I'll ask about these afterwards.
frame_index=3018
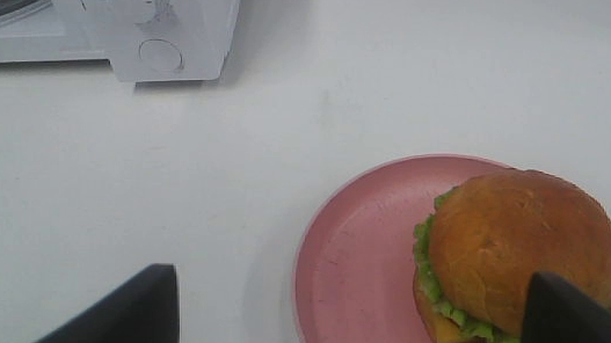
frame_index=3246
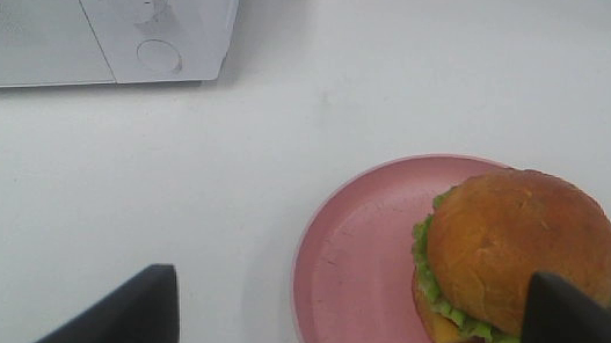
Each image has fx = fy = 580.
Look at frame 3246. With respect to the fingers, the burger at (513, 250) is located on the right.
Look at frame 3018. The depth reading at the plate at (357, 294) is 37.5 centimeters.
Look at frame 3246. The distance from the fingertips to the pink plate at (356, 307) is 25.7 centimeters.
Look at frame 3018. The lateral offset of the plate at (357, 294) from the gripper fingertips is 0.5 centimeters right.
